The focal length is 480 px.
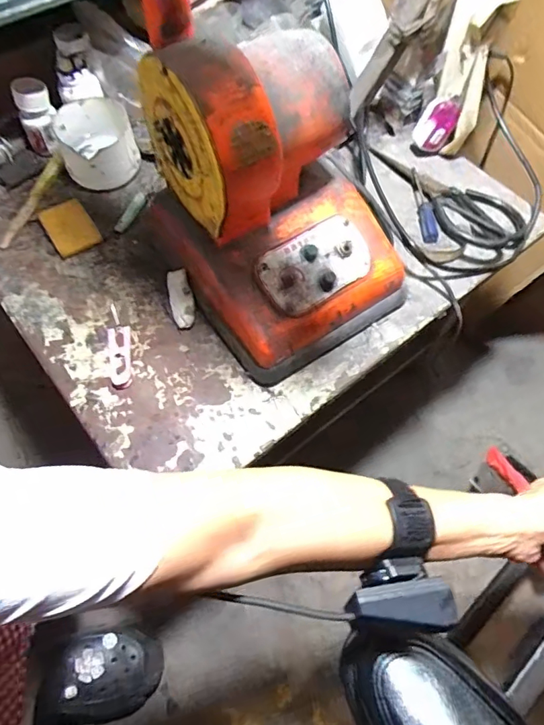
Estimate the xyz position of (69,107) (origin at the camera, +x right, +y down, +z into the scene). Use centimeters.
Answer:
(-24.5, -30.9, 58.5)

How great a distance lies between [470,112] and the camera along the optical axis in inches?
22.59

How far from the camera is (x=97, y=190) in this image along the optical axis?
0.597 m

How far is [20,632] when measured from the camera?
377 mm

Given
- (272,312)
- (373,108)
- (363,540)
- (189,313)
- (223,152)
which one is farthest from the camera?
(373,108)

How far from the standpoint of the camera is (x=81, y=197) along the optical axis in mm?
586

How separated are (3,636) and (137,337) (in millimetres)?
281

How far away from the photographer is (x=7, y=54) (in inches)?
22.61

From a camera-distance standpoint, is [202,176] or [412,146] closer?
[202,176]

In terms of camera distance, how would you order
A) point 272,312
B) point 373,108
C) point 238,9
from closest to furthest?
point 272,312 → point 238,9 → point 373,108

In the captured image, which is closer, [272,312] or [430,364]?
[272,312]

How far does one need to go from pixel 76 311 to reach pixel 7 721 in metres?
0.357

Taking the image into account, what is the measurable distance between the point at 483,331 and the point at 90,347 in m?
0.715

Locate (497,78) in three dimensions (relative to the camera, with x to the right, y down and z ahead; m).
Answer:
(0.292, -0.367, 0.625)

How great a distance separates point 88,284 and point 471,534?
1.468 feet

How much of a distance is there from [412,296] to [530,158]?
0.307 metres

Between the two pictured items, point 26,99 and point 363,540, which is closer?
point 363,540

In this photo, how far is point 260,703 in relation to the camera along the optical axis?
0.696m

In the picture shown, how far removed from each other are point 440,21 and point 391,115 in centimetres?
13.5

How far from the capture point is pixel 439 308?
0.524 meters

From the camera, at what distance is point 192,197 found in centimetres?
42.5

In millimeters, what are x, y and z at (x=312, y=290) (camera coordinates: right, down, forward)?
(38, -68, 457)

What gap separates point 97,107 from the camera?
590 millimetres
